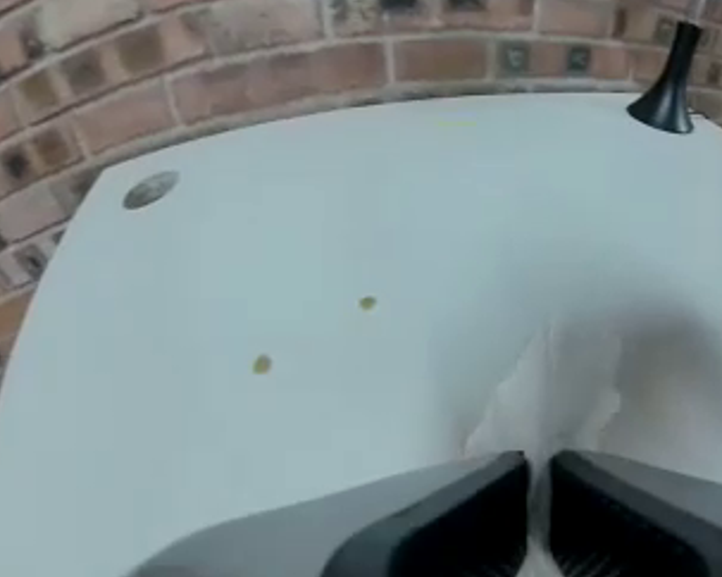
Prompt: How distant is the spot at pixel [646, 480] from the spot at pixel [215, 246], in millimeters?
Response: Approximately 279 mm.

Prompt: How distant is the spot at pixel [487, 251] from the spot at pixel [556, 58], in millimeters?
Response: Approximately 359 mm.

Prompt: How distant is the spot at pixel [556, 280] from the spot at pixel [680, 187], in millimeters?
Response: Approximately 193 mm.

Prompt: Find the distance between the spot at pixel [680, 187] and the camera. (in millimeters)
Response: Approximately 229 mm.

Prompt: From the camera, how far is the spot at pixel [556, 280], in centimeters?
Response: Approximately 19 cm.

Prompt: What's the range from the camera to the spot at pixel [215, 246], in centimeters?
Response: Approximately 27 cm.

